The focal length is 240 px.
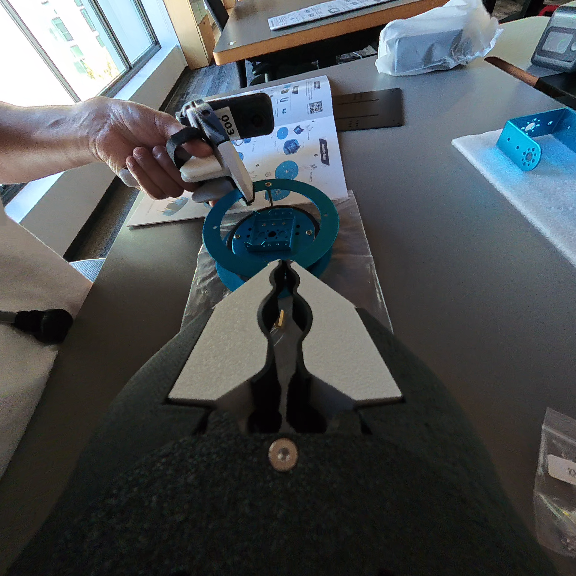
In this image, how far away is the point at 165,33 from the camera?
3.39 metres

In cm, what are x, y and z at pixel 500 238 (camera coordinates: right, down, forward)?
(18.4, -4.3, 20.9)

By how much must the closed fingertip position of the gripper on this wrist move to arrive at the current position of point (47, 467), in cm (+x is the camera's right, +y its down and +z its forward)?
(-16.7, 14.1, 1.7)

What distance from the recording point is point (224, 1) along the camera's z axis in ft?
15.80

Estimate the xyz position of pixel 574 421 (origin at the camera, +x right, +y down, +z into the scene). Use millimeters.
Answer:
(158, 73, 133)

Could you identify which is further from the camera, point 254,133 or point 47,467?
point 254,133

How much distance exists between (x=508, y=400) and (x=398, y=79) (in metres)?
0.53

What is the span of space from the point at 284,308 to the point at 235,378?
140mm

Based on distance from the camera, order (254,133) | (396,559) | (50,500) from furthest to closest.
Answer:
(254,133), (50,500), (396,559)

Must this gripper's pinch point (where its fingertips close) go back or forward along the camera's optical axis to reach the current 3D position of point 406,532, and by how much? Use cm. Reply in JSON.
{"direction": "back", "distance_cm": 11.2}

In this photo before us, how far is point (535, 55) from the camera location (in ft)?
1.19

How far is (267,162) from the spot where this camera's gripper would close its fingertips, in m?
0.26

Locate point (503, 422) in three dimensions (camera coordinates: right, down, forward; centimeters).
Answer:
(12.5, 7.8, 14.0)

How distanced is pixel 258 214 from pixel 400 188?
6.35 inches

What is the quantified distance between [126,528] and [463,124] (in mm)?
455

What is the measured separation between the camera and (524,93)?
1.092ft

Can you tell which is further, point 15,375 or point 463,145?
point 463,145

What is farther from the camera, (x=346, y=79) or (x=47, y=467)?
(x=346, y=79)

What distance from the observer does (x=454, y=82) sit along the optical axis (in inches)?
15.20

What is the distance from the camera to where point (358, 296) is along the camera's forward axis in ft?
0.67

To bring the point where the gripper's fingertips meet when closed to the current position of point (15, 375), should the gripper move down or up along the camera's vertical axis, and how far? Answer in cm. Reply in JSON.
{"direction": "down", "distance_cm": 8.5}

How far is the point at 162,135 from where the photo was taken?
0.26 meters

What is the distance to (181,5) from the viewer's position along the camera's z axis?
319.9 cm

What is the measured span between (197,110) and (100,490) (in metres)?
0.30

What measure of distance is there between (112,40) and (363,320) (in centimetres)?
407.3

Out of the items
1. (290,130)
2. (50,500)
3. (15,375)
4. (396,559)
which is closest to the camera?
(396,559)

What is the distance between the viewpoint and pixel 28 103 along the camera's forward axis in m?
1.72
